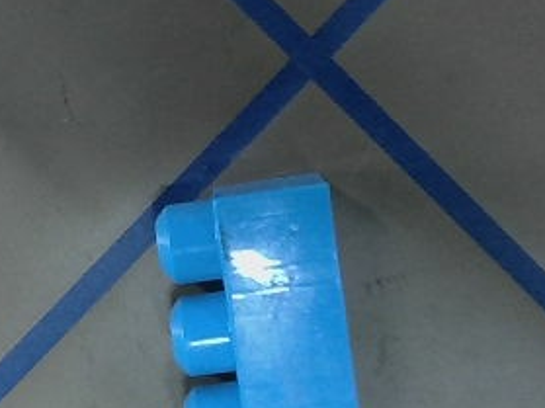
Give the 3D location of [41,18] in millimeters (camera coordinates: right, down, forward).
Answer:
(-79, -64, 306)

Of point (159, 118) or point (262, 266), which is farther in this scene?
point (159, 118)

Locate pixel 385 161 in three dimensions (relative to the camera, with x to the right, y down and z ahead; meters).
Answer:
(0.040, -0.015, 0.320)

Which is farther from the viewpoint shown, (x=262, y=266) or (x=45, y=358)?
(x=45, y=358)

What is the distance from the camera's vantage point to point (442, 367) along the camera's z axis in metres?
0.33

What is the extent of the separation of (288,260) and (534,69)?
11.2cm

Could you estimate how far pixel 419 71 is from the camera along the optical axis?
31.7cm

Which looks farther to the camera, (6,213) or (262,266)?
(6,213)

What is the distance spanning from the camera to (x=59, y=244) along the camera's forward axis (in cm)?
31.7

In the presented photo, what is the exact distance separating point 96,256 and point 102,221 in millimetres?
13

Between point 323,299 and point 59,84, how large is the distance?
11.6 cm

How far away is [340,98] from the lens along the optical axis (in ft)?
1.04

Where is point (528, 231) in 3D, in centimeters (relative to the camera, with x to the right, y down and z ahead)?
(9.1, 1.0, 32.7)

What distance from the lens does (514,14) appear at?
316 millimetres

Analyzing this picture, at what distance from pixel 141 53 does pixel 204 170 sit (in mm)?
46

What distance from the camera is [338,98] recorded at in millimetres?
316

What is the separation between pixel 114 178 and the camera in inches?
12.39

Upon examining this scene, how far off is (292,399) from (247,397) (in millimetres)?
14

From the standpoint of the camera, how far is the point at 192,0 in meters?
0.31

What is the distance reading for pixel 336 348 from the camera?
29.4 centimetres

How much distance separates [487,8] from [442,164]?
56 mm
